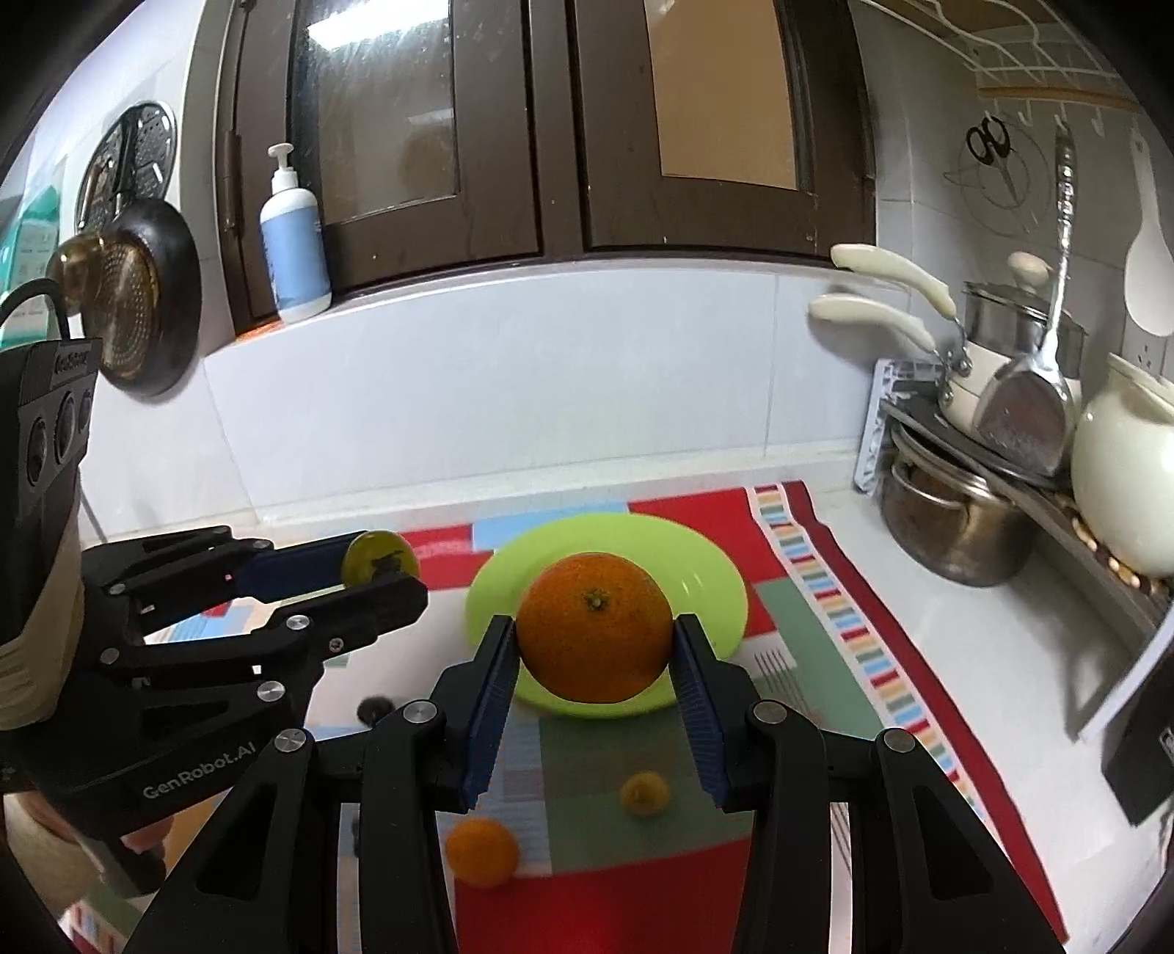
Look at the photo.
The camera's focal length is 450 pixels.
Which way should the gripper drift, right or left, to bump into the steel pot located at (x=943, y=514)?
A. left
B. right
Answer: B. right
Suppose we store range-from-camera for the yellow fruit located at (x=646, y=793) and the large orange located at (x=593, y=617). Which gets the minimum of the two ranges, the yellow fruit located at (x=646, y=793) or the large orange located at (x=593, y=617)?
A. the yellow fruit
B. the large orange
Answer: B. the large orange
